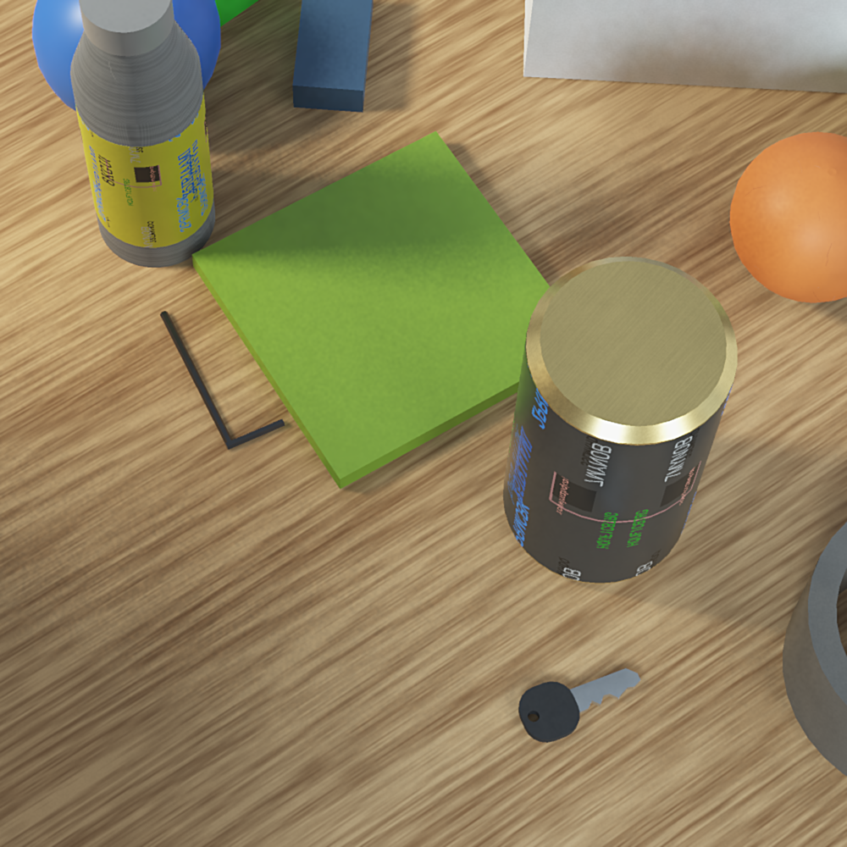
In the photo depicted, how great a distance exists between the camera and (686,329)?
27.62 inches

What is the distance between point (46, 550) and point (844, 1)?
35.4cm

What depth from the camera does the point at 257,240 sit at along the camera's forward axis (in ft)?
2.76

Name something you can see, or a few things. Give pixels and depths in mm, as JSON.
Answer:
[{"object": "key", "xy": [568, 703], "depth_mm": 771}, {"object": "ball", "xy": [795, 218], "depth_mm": 799}]

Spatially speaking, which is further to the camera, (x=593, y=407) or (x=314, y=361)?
(x=314, y=361)

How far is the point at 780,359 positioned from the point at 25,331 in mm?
279

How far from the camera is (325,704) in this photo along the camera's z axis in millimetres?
772

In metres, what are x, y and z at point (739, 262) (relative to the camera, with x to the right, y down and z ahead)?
(0.120, -0.061, 0.854)

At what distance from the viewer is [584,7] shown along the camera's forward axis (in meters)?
0.84

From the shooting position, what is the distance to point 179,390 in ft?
2.70

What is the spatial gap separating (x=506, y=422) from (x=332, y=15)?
0.18m

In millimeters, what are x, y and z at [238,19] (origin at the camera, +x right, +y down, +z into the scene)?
(-73, -160, 896)

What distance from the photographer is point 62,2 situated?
32.30 inches

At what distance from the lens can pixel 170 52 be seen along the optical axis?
2.451 ft

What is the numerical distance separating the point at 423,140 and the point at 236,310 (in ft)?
0.33

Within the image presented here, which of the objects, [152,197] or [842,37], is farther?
[842,37]

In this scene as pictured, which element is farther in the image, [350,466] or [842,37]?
[842,37]

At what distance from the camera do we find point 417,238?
2.770ft
